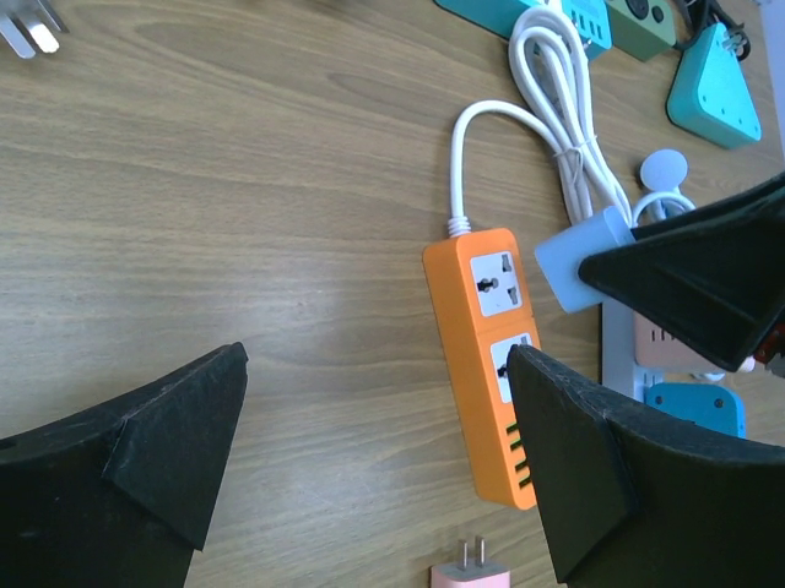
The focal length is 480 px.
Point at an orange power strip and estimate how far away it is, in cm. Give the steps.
Position in the image: (472, 268)
Edge pixels: (465, 234), (529, 507)
Apparent span = √((529 - 465)² + (507 - 234)²) = 280 px
Physical span ≈ 15.6 cm
Distance from the camera = focal length · physical span / apparent span = 480 · 15.6 / 280 = 26.7 cm
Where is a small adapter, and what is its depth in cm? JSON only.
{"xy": [464, 569], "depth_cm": 25.8}
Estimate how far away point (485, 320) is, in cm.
26.5
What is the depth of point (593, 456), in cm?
9.0
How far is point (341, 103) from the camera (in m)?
0.268
